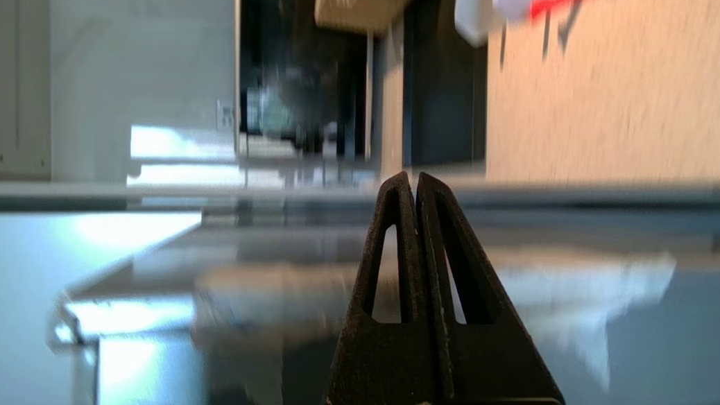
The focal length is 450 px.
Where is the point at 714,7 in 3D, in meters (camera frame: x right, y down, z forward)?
(0.233, -0.128, 0.282)

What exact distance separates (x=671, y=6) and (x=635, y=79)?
0.177 ft

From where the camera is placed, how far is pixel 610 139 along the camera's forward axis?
357mm

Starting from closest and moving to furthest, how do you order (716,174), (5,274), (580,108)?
1. (716,174)
2. (580,108)
3. (5,274)

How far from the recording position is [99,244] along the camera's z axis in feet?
2.043

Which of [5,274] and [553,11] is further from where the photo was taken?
[5,274]

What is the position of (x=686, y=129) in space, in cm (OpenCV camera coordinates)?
(22.3, -5.0, 29.5)

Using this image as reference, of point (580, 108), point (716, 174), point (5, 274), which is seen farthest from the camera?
point (5, 274)

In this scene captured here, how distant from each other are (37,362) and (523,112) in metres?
0.686

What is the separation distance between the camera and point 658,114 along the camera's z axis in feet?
1.039

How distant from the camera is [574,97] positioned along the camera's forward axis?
40.2 centimetres

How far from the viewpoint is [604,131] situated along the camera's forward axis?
0.364 metres

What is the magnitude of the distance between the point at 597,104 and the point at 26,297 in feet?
2.332

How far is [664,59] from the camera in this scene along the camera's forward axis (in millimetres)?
315

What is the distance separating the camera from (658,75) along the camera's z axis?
31.9cm

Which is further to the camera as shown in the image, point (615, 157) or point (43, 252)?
point (43, 252)

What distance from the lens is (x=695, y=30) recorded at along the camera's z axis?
29.3 centimetres

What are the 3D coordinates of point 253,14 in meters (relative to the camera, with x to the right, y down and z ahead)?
(-0.208, -0.366, 0.879)

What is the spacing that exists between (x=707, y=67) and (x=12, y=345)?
798 millimetres

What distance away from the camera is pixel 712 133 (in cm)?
27.7

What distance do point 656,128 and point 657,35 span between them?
0.070 metres

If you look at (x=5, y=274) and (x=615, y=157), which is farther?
(x=5, y=274)

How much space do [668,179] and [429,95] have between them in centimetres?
44.8
